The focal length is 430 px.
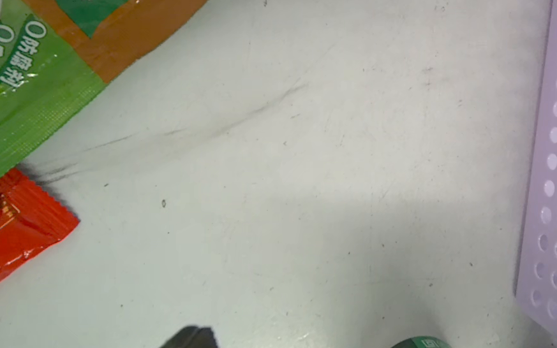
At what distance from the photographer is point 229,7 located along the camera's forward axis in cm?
21.1

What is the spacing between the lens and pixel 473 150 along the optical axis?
0.779 feet

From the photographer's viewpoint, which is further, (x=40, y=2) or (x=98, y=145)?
(x=98, y=145)

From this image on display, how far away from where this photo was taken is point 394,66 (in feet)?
0.74

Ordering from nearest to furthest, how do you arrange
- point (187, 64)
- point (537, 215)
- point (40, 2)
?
point (40, 2), point (187, 64), point (537, 215)

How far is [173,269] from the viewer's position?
22.7cm

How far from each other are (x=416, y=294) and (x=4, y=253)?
0.19 metres

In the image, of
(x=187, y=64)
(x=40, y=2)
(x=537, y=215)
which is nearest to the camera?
(x=40, y=2)

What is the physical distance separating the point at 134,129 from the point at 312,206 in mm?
88

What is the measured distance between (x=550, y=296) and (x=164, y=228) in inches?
7.83

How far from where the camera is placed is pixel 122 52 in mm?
195

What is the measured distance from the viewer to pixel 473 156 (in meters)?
0.24

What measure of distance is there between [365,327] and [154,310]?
0.338 feet

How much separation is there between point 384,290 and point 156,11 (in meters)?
0.17

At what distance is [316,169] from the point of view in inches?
8.98

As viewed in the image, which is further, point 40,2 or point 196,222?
point 196,222

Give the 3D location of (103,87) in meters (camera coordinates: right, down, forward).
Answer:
(-0.066, -0.034, 0.195)

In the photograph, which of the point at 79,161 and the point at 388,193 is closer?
the point at 79,161

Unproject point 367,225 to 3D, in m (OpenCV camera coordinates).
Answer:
(0.050, 0.026, 0.236)

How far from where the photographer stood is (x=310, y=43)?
0.713 feet

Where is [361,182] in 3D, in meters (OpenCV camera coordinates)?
(0.045, 0.004, 0.232)

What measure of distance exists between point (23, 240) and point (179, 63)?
3.38 inches

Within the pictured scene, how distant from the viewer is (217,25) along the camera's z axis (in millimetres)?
212
